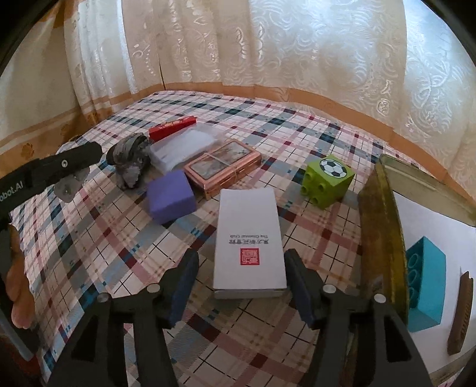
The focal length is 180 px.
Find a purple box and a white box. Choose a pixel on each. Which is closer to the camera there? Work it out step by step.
Purple box: at (171, 196), depth ~ 14.2 cm
White box: at (248, 251), depth ~ 10.5 cm
Depths: 10.5 < 14.2
Closer to the camera: white box
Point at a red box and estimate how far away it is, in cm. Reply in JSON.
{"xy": [159, 132], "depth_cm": 20.2}
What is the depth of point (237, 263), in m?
0.101
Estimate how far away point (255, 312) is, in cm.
10.3
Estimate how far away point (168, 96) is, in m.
0.411
